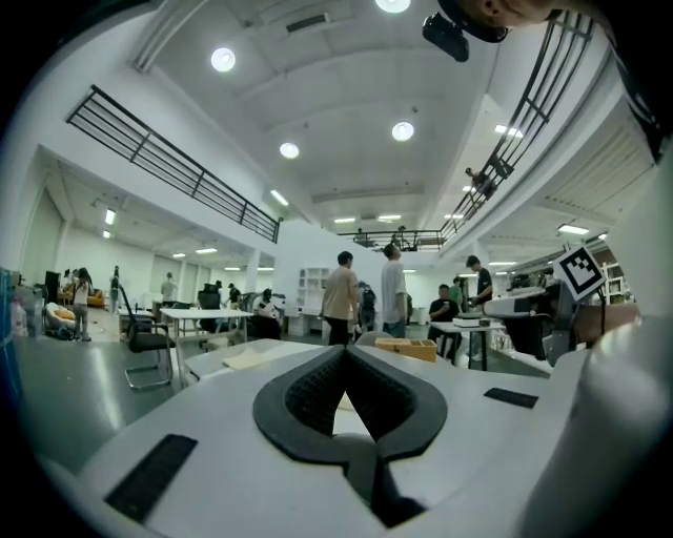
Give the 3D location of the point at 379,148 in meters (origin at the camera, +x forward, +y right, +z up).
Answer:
(4.805, 1.322, 4.245)

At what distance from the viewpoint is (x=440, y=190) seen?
16.591ft

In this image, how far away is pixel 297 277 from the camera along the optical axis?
186.57 inches

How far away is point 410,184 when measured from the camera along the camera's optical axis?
20.933 feet

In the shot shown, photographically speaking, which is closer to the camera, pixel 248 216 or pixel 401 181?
pixel 248 216

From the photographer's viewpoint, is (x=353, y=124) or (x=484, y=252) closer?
(x=484, y=252)

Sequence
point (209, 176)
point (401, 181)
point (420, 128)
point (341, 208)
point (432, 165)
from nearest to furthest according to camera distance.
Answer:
point (209, 176), point (420, 128), point (432, 165), point (401, 181), point (341, 208)

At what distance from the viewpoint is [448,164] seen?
3938 mm

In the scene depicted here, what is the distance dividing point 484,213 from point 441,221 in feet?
18.949

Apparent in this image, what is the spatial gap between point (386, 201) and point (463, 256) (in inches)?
190.06

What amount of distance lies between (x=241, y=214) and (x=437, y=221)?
8.776 metres

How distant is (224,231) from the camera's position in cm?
334.4

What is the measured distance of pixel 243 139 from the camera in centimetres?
354.7

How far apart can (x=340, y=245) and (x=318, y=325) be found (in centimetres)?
247.3

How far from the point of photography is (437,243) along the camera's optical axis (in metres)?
5.470

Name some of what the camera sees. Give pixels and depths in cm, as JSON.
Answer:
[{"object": "pants", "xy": [253, 358], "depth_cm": 65.4}]

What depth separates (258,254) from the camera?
4.468 m

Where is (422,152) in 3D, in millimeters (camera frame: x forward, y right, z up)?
(4727, 2946, 4234)
